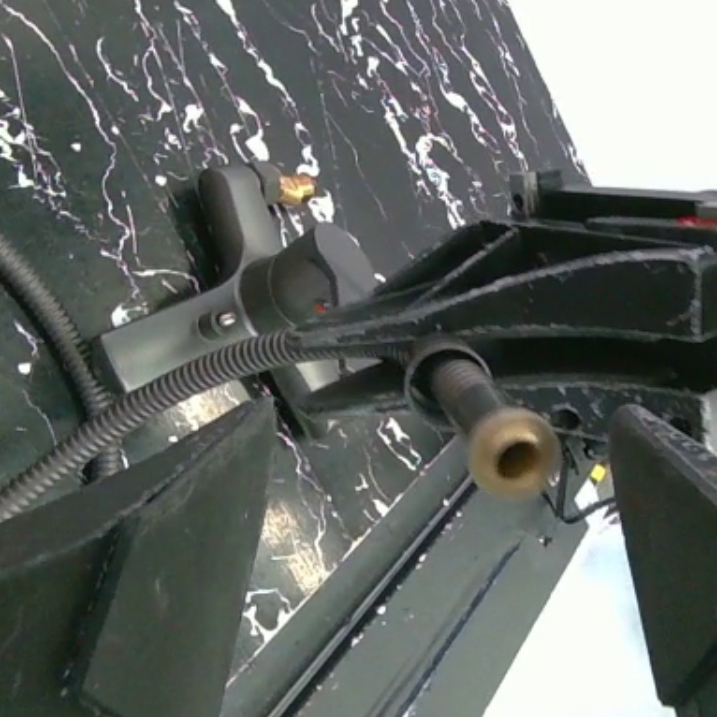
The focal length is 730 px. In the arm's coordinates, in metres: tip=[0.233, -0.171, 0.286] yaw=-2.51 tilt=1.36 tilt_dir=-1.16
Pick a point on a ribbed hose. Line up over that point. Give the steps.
Ribbed hose: at (251, 356)
Where the gripper would land: (438, 416)
Error right in the picture ≈ 0.029 m, after correcting for the viewing angle (in raw pixels, the point is left of the landing spot)
Error up in the picture ≈ 0.052 m
Picture right, in the arm's axes = (cos(yaw), sin(yaw)) = (cos(-2.51), sin(-2.51)) = (-0.807, -0.590)
Picture up, in the arm's axes = (-sin(yaw), cos(yaw)) = (0.590, -0.807)
Move = error right · picture right + error up · picture up = 0.029 · (-0.807, -0.590) + 0.052 · (0.590, -0.807) = (0.007, -0.059) m
Goal = tip + move = (0.233, -0.171) + (0.007, -0.059) = (0.240, -0.230) m
Length of the move = √(0.007² + (-0.059)²) = 0.059 m
Lined up to begin with (within 0.02 m)? 0.059 ≥ 0.02, so no
